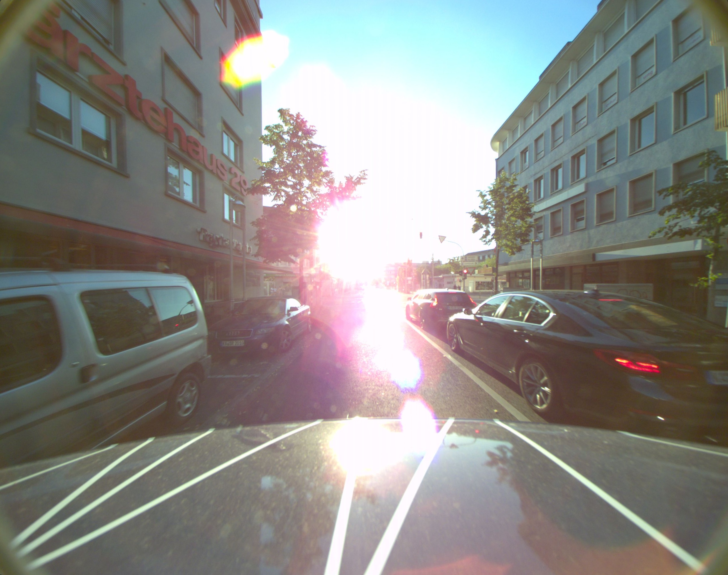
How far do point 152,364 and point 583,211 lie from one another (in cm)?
2106

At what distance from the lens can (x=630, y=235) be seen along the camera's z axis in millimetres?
12740

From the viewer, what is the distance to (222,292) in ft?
39.4

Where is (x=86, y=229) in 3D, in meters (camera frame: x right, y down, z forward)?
(-6.43, -1.41, 5.90)

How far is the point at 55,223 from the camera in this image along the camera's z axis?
17.8 feet

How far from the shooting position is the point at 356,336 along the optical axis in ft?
28.5

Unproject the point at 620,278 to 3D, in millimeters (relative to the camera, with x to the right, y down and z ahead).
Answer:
(13161, -592, 13175)

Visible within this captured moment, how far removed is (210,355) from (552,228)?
71.0ft

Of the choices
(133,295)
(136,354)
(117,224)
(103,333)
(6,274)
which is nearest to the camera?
(103,333)

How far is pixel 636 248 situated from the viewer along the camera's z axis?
12.4m

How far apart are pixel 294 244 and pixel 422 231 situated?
1292 centimetres

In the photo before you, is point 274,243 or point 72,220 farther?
point 274,243

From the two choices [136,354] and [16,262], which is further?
[16,262]

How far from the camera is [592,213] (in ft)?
48.7

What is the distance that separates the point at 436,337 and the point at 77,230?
9.42 m

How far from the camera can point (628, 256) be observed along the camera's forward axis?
1129 cm

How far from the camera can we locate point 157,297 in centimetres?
281

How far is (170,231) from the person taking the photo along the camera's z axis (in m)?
8.67

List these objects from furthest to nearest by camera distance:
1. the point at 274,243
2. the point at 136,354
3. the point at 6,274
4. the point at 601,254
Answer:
the point at 601,254 > the point at 274,243 > the point at 6,274 > the point at 136,354

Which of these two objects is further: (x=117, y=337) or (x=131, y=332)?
(x=131, y=332)

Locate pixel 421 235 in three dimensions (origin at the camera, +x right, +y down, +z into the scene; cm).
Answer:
(477, -467, 2181)

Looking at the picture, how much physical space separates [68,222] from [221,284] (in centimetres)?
638

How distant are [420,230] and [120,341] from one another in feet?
70.2
